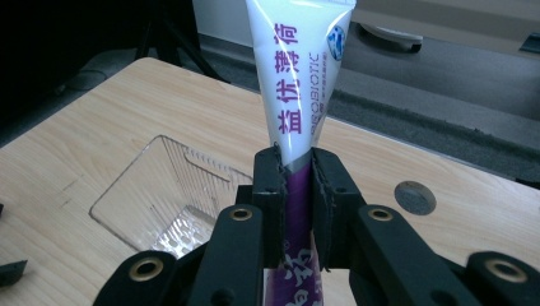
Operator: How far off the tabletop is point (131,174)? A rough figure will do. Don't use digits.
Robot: four inches
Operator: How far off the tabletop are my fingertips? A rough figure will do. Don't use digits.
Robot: eight inches
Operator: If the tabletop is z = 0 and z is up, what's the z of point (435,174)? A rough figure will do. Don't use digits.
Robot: zero inches
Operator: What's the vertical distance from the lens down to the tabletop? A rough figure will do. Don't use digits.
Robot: twelve inches
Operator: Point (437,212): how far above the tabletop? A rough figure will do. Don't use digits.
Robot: zero inches
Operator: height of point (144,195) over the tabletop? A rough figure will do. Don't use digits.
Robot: three inches
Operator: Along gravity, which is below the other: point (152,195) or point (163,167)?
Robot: point (152,195)
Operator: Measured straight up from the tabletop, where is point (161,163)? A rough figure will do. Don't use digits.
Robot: four inches
